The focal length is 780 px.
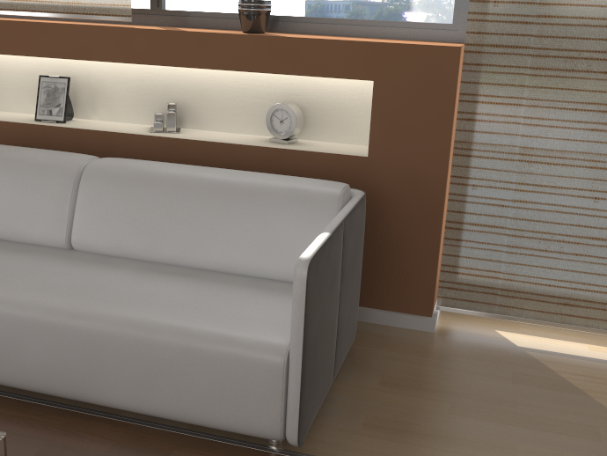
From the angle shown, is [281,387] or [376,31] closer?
[281,387]

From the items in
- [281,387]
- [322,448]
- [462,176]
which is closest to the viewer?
[281,387]

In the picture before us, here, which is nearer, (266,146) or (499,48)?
(499,48)

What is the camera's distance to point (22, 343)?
2503mm

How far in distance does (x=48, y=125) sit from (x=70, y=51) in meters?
0.37

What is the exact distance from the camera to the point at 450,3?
11.0 ft

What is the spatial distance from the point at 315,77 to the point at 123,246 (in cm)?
118

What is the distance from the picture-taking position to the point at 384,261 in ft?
11.1

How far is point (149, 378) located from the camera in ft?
7.90

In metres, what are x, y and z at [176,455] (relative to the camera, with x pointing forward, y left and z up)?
(2.38, 0.39, -0.70)

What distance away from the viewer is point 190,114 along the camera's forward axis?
12.1ft

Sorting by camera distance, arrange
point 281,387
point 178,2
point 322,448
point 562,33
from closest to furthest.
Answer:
point 281,387
point 322,448
point 562,33
point 178,2

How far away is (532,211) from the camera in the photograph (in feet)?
10.6

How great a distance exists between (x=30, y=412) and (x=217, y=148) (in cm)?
141

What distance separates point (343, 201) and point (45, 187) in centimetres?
119

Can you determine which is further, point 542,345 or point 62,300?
point 542,345

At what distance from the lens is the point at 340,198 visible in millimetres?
2817

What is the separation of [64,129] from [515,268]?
83.6 inches

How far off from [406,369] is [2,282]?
1528 mm

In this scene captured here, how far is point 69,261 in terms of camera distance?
291 centimetres

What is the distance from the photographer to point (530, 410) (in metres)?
2.78

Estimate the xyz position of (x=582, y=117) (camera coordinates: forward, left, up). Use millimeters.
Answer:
(3096, -1091, 432)

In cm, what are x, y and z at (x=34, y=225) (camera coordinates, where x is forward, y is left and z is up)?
(305, 106, 1)
